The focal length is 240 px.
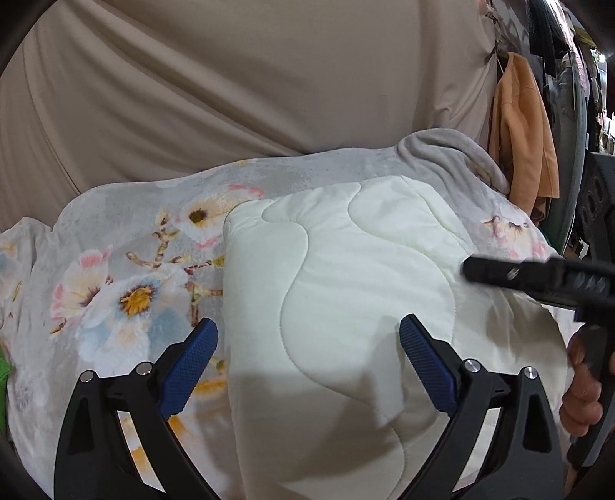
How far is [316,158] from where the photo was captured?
1.838 ft

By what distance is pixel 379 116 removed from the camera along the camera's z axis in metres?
0.54

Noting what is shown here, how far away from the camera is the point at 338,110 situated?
1.654 ft

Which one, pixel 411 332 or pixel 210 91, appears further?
pixel 210 91

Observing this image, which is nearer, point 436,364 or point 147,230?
point 436,364

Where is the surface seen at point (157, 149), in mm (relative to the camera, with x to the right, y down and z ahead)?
(-348, -235, 435)

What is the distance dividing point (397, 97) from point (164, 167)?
2.060ft

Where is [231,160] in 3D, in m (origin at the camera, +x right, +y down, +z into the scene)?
(-0.184, -0.220, 0.535)

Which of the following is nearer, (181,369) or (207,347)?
(181,369)

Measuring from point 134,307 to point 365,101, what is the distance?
0.65 m

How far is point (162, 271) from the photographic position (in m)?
0.33

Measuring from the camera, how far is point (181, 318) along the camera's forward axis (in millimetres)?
267

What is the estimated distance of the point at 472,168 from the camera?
51.6cm

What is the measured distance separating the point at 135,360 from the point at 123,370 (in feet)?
0.08

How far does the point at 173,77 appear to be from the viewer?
0.33 meters

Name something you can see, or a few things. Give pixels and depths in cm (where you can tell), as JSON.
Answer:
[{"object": "grey floral blanket", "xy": [135, 250], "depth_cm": 35.5}, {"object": "beige cloth", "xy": [231, 77], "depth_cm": 37.2}, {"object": "white quilted garment", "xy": [346, 269]}, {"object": "orange garment", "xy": [523, 154]}]

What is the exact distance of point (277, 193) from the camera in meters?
0.43

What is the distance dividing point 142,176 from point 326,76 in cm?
50.3
